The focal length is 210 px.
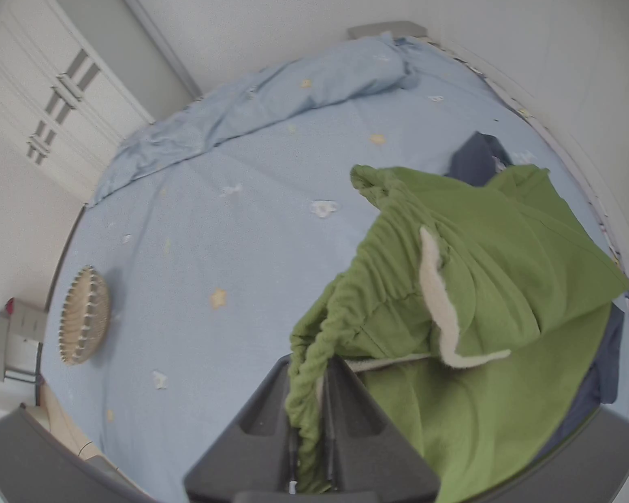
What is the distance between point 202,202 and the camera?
0.447 m

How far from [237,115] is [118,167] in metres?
0.689

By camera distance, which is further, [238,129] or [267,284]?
[238,129]

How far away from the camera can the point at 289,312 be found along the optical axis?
0.287m

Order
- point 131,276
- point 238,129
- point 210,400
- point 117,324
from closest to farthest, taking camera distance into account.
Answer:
point 210,400
point 117,324
point 131,276
point 238,129

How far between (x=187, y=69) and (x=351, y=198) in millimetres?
1693

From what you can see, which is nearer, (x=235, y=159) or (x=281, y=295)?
(x=281, y=295)

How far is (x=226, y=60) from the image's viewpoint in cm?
103.8

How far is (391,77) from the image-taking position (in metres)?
0.417

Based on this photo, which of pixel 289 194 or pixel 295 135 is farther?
pixel 295 135

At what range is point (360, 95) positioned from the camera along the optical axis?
0.467 meters

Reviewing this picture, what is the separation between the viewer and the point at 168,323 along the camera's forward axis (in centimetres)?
33.3

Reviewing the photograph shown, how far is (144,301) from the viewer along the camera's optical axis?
1.222 ft

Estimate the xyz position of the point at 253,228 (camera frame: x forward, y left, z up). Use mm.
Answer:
(368, 111, 41)

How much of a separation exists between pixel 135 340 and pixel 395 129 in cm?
70.9

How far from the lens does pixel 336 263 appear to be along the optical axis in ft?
0.983

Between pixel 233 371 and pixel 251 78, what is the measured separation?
2.707ft

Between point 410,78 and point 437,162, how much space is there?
12.41 inches

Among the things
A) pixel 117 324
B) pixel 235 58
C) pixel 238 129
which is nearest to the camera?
pixel 117 324

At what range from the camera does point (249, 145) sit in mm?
496

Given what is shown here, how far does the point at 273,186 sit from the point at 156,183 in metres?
0.492

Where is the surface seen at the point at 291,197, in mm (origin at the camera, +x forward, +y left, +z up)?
(376, 42, 100)

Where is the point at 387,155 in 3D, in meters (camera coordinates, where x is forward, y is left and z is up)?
(0.359, -0.138, 0.178)
